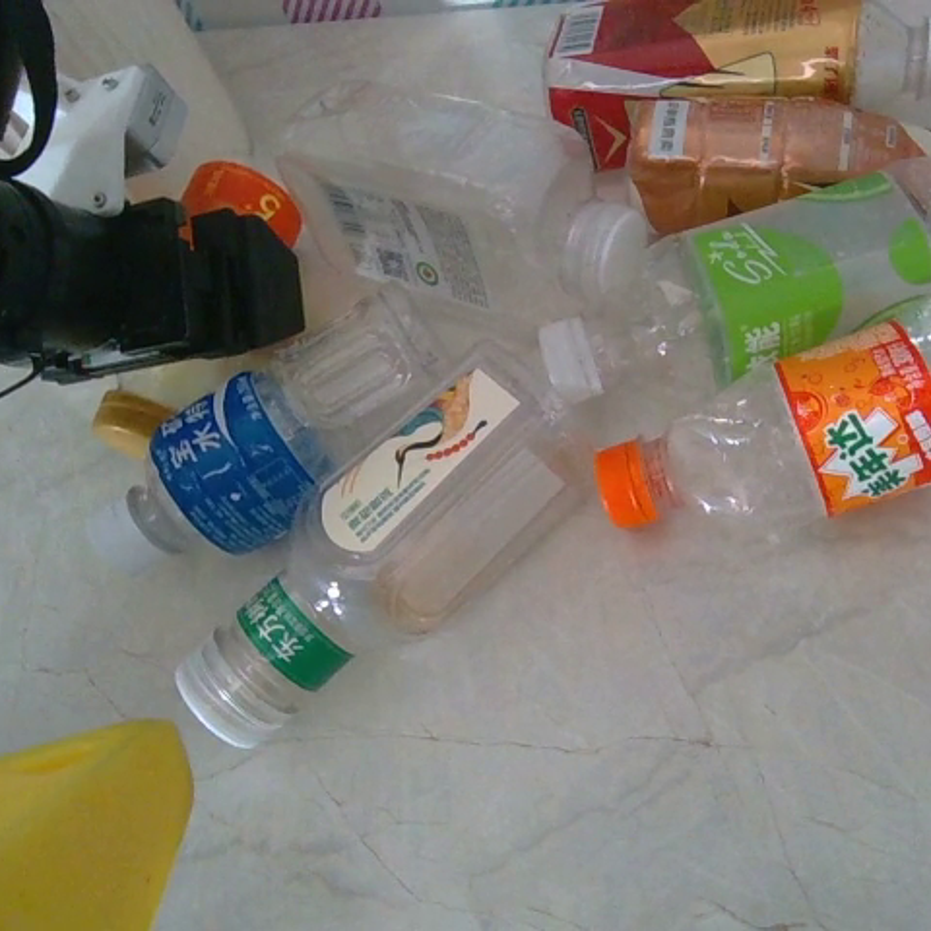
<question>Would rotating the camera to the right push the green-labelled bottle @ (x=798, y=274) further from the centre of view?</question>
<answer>no</answer>
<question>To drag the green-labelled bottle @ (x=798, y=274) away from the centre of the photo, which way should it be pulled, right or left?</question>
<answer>right</answer>
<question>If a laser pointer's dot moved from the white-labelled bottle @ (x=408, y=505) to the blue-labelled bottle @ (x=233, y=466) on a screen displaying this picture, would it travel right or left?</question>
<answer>left</answer>
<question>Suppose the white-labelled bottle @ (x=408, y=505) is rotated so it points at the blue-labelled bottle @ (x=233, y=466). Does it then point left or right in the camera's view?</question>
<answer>left</answer>
